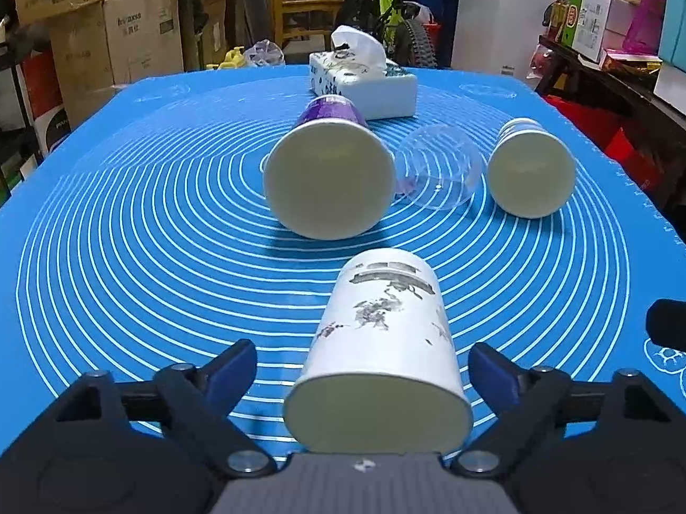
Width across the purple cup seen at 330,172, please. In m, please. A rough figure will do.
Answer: 0.08 meters
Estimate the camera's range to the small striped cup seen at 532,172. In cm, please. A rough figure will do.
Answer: 27 centimeters
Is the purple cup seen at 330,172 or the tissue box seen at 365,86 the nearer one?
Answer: the purple cup
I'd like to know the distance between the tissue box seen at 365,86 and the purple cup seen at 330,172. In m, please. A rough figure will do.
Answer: 0.19 meters
